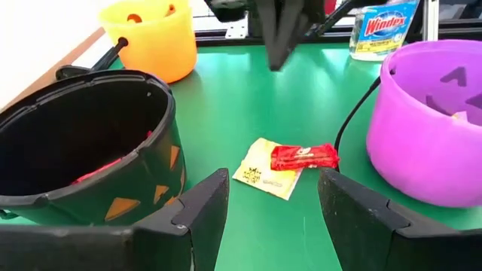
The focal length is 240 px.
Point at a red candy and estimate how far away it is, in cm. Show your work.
Location: (303, 156)
Opposite edges: (271, 158), (337, 155)
Span in pixels = √((337 - 271)² + (158 - 155)²) = 66 px
Physical span ≈ 8.8 cm
Depth = focal length · physical span / span in pixels = 240 · 8.8 / 66 = 32.0 cm
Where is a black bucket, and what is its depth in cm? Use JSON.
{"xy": [82, 143], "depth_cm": 30.5}
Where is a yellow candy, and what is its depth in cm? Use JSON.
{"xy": [260, 177], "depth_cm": 32.3}
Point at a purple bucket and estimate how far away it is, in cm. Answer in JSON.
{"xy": [429, 129], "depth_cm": 21.6}
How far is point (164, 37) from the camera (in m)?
0.422
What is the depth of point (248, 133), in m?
0.389
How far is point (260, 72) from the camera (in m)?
0.518
